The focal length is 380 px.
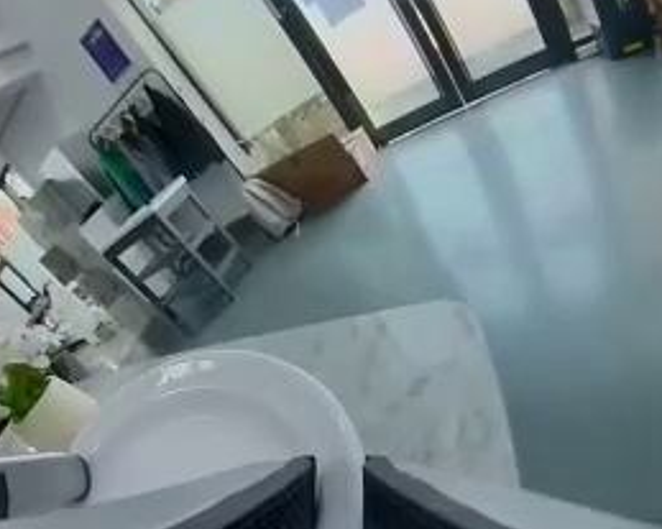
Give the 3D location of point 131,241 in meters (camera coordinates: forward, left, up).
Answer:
(2.312, 1.265, 0.149)

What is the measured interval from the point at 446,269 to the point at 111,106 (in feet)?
9.07

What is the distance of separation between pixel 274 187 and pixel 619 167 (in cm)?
216.1

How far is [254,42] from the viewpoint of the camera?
2643mm

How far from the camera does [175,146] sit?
8.957 feet

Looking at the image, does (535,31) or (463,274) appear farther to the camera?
(535,31)

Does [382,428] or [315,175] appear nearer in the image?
[382,428]

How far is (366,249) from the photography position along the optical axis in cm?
195.6

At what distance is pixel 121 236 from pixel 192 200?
51.3cm

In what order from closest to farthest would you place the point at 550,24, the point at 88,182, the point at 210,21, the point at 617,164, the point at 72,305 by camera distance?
1. the point at 617,164
2. the point at 550,24
3. the point at 210,21
4. the point at 88,182
5. the point at 72,305

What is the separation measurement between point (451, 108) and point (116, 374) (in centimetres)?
272.3

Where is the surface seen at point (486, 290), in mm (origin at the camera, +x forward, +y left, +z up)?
(1295, -547, -89)

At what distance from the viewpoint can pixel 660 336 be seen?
0.79 metres

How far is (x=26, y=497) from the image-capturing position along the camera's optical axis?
12.3 centimetres

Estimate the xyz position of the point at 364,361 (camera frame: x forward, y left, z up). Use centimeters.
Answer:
(26.2, -2.3, -6.8)

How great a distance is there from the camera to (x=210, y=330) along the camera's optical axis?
2327mm

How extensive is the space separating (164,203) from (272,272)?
0.77 metres

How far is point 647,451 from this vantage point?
64.4cm

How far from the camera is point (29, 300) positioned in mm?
5211

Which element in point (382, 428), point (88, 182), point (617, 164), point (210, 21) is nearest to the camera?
point (382, 428)

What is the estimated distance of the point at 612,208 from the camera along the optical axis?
118.7 cm

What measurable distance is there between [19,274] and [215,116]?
445.1 cm

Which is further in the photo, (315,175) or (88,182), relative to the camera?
(88,182)
